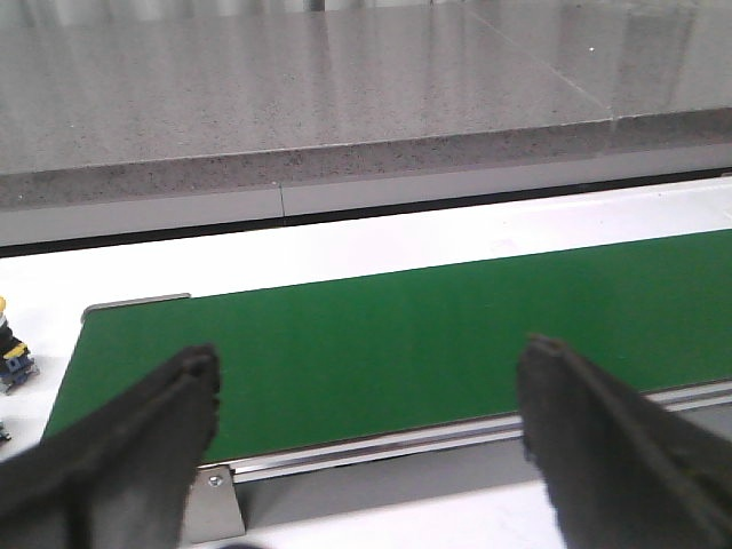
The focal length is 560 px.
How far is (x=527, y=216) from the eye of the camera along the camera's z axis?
2.093 feet

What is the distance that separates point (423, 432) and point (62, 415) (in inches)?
8.65

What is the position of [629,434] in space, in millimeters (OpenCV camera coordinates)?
(36, 25, 77)

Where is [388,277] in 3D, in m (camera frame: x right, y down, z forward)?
(0.017, 0.023, 0.448)

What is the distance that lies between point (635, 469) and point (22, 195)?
62.8 cm

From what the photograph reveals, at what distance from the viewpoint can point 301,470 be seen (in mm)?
328

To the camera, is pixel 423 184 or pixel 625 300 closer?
pixel 625 300

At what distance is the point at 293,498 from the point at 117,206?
14.85 inches

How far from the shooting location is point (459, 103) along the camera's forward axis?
2.213 ft

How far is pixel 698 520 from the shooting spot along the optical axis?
0.063 m

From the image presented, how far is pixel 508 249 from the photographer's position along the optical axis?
0.588m

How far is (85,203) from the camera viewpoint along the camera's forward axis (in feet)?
1.917

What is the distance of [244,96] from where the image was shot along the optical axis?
28.18 inches

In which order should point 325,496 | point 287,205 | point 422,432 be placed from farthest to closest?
1. point 287,205
2. point 325,496
3. point 422,432

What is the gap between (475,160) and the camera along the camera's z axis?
62.3cm

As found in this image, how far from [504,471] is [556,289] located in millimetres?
138

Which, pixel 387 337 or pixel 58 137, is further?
pixel 58 137

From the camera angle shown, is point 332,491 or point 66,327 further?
point 66,327

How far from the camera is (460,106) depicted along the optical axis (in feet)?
2.189

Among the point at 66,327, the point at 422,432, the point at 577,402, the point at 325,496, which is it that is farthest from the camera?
the point at 66,327

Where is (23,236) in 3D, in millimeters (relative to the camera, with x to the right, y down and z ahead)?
(-366, -14, 603)

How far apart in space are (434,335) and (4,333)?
0.328 meters

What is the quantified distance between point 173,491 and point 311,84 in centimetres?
70.8
